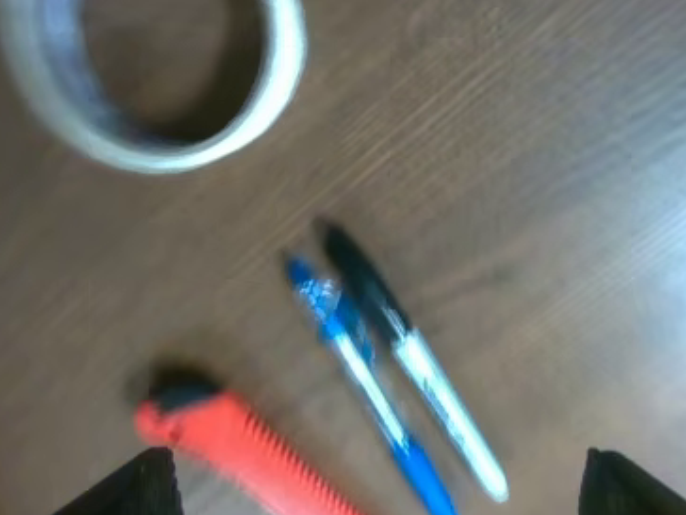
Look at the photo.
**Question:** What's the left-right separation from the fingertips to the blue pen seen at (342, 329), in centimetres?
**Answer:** left by 1.8 centimetres

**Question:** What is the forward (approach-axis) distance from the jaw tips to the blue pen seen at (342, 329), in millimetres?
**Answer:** 137 millimetres

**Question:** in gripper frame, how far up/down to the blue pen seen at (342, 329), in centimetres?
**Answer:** down by 5.7 centimetres

